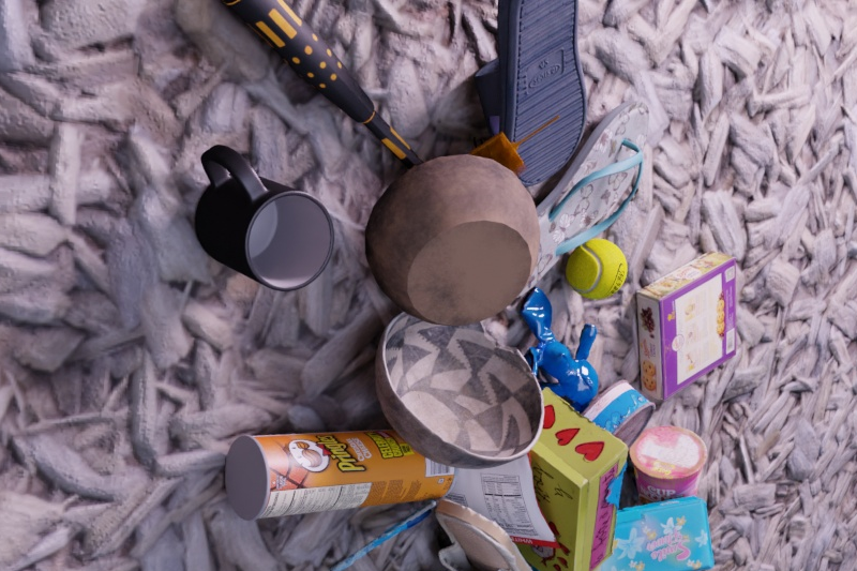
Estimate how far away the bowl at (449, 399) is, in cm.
94.6
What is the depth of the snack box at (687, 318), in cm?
123.3
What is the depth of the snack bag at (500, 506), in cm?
103.5
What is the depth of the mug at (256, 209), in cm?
77.1
